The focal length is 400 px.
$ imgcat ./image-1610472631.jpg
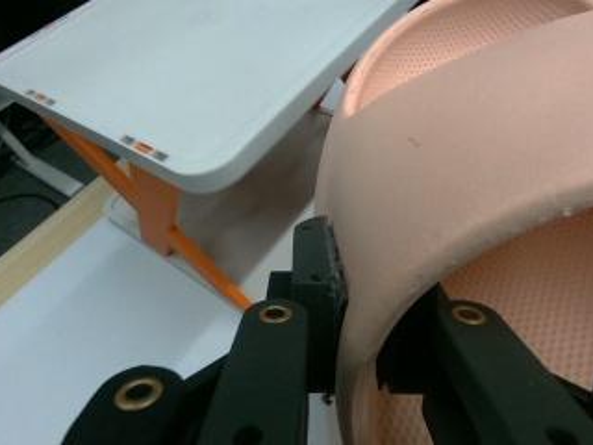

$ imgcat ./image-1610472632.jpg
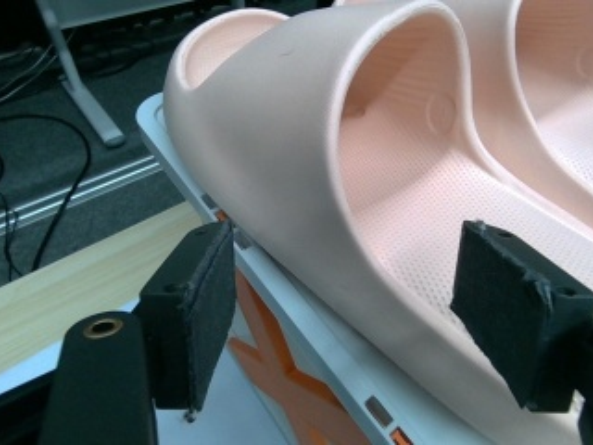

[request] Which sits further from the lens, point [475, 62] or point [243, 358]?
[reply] Point [243, 358].
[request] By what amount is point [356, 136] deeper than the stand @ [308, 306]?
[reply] 40 millimetres.
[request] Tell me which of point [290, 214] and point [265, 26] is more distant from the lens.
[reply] Point [265, 26].
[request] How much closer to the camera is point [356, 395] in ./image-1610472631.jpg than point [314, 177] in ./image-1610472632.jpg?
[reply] 50 millimetres.
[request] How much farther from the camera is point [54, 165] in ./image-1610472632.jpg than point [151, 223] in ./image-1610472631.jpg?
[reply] 1066 millimetres.
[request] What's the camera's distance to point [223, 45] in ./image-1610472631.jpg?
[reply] 260 millimetres.
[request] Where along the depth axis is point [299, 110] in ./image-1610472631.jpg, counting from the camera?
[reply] 206 millimetres.
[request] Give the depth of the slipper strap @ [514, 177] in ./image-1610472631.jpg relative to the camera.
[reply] 61 millimetres.
